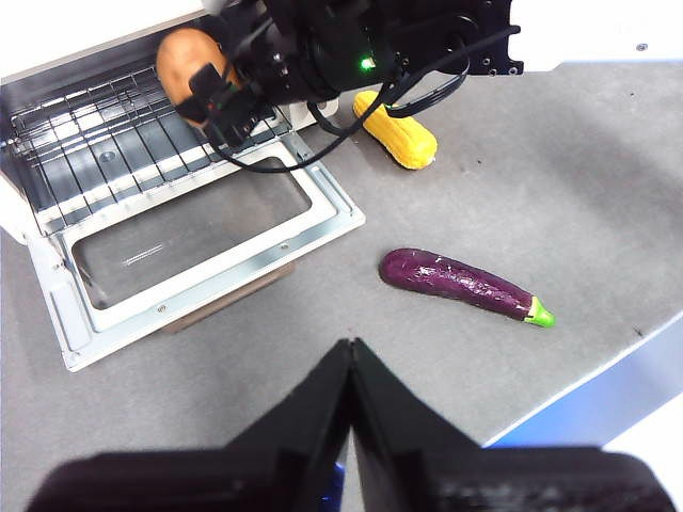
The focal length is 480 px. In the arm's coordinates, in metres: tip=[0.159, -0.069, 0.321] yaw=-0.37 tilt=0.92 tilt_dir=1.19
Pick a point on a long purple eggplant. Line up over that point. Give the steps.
Long purple eggplant: pixel (428, 272)
Spot straight below the gripper: (351, 504)
Gap right in the picture ≈ 0.076 m
Gap up in the picture ≈ 0.193 m
Picture right, in the arm's axes = (cos(yaw), sin(yaw)) = (cos(-0.37), sin(-0.37)) = (0.932, -0.362)
Picture up, in the arm's axes = (-sin(yaw), cos(yaw)) = (0.362, 0.932)
Move = gap right × picture right + gap up × picture up = 0.076 × (0.932, -0.362) + 0.193 × (0.362, 0.932) = (0.141, 0.152) m
New position = tip + move = (0.159, -0.069) + (0.141, 0.152) = (0.300, 0.083) m
Distance to move = √(0.141² + 0.152²) = 0.207 m
Lined up to begin with (within 0.02 m)? 0.207 ≥ 0.02, so no
